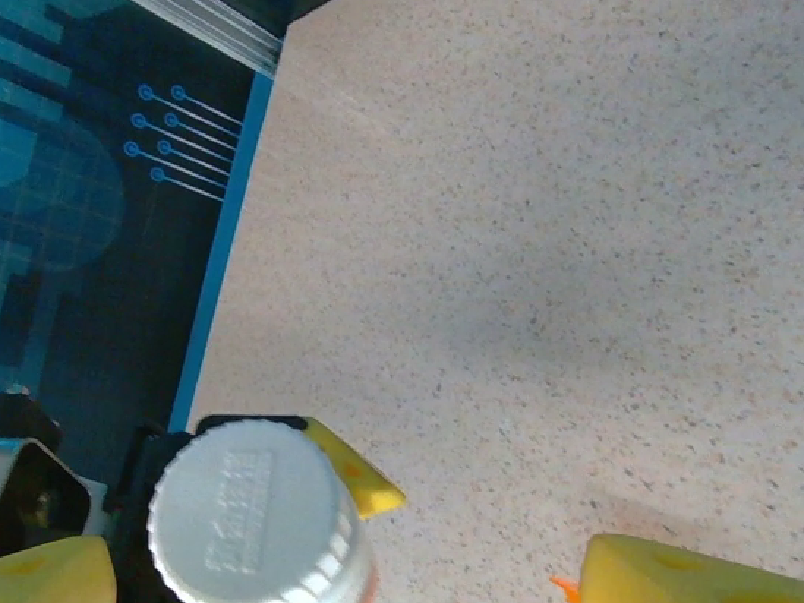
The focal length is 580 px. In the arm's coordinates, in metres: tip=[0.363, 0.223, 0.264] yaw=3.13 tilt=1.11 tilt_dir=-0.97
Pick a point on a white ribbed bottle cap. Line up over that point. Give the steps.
White ribbed bottle cap: at (258, 543)
Going straight down, the gripper lands at: (784, 564)
Error right in the picture ≈ -0.027 m
Error up in the picture ≈ 0.004 m
Picture right, in the arm's axes = (cos(yaw), sin(yaw)) = (cos(3.13), sin(3.13)) = (-1.000, 0.012)
Picture up, in the arm's axes = (-sin(yaw), cos(yaw)) = (-0.012, -1.000)
Move = error right * picture right + error up * picture up = -0.027 * (-1.000, 0.012) + 0.004 * (-0.012, -1.000) = (0.027, -0.004) m
Goal = tip + move = (0.363, 0.223) + (0.027, -0.004) = (0.390, 0.219) m
Distance to move = sqrt(0.027^2 + (-0.004)^2) = 0.027 m
Already lined up (within 0.02 m)? 0.027 >= 0.02, so no
